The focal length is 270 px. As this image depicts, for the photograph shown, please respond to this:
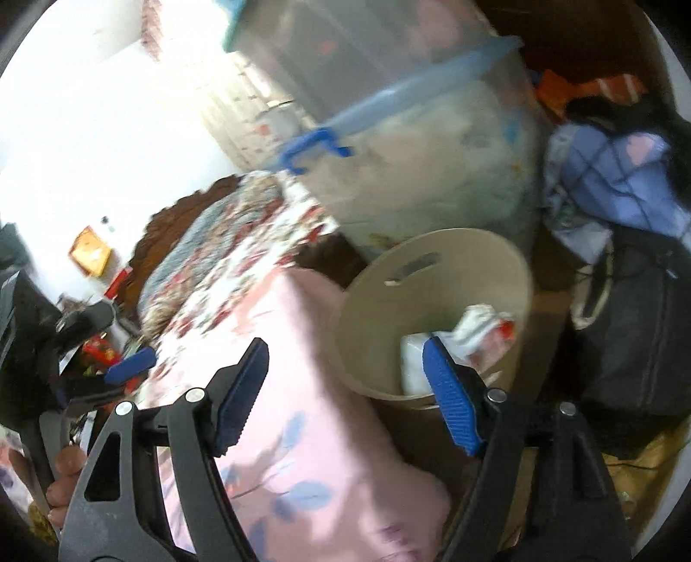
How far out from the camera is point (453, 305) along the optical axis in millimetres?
359

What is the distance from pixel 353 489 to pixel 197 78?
2504mm

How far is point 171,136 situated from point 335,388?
2750mm

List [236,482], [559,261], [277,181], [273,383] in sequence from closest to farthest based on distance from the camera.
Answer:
[236,482] → [273,383] → [559,261] → [277,181]

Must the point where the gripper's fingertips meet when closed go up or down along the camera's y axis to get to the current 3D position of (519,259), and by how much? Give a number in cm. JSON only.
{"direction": "up", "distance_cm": 5.4}

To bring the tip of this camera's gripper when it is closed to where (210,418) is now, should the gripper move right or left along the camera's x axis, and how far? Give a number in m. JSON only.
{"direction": "left", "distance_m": 0.042}

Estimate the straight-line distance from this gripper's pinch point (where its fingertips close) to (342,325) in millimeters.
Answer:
176

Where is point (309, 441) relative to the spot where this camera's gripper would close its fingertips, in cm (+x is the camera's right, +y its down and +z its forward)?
(-3.0, 9.7, 5.8)

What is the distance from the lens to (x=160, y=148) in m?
1.84

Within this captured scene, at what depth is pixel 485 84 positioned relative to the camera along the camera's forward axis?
0.789 ft

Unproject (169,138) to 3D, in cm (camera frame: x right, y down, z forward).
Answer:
(-167.1, -132.6, 187.5)

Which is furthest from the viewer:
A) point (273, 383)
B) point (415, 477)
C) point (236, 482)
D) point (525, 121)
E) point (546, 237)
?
point (546, 237)

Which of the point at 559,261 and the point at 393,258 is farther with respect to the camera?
the point at 559,261

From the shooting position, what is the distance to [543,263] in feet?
1.32

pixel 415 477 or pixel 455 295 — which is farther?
pixel 455 295

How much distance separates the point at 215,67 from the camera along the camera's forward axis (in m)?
1.25

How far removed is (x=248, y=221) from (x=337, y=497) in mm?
1570

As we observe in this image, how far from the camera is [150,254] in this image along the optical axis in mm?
1916

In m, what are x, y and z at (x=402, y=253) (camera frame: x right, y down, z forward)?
(0.075, -0.032, 0.344)

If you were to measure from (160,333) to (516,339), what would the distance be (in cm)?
164.9

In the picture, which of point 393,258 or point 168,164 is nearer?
point 393,258

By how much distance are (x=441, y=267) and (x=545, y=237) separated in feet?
1.00

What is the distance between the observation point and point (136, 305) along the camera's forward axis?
72.70 inches

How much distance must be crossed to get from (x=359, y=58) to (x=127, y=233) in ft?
8.22

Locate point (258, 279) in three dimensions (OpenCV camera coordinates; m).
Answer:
(-0.263, 0.006, 0.784)

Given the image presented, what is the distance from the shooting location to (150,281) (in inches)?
69.43

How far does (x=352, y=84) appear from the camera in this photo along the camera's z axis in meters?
0.33
